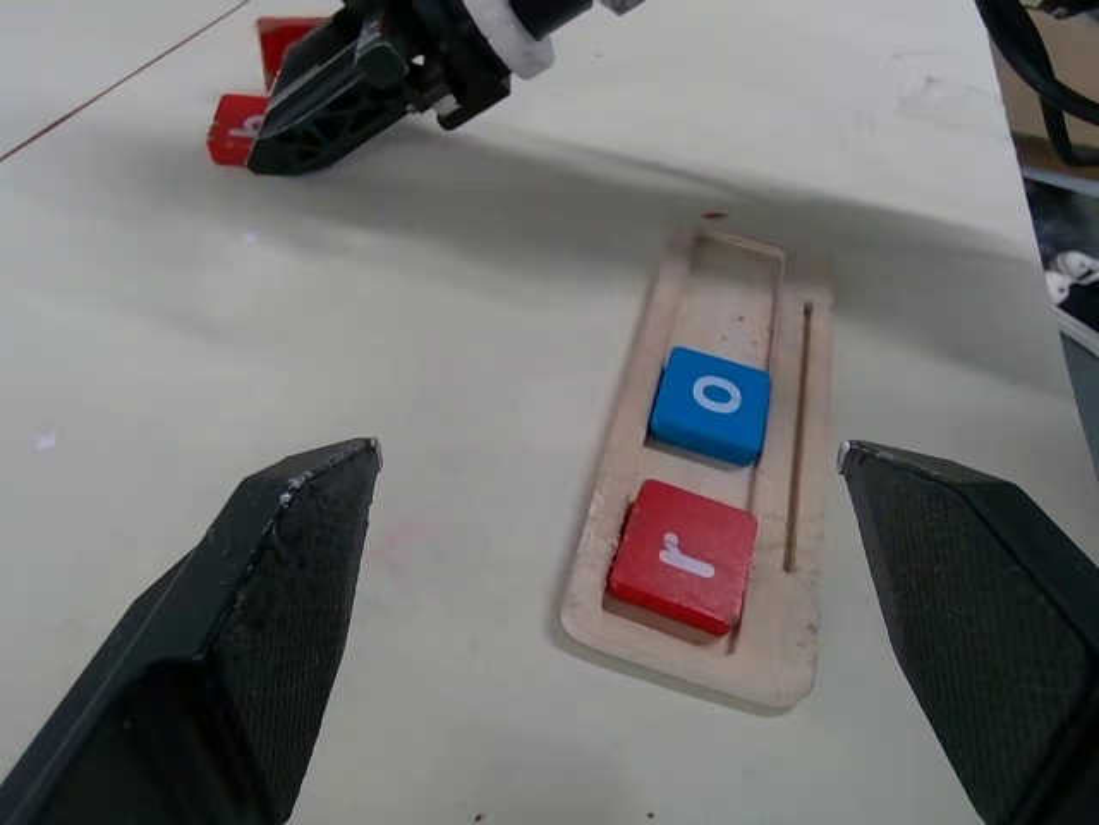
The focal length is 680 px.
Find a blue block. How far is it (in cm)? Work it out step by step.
Location: (711, 399)
Edges: (658, 391), (765, 421)
Size in pixels = sqrt((765 - 658)^2 + (421 - 391)^2) = 111 px
True size: about 3.2 cm
Depth = focal length * true size / size in pixels = 680 * 3.2 / 111 = 19.6 cm
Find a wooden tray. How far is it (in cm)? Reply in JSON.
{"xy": [746, 301], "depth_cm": 23.3}
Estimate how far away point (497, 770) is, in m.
0.14
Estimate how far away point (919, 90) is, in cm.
36.5
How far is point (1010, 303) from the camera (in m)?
0.26
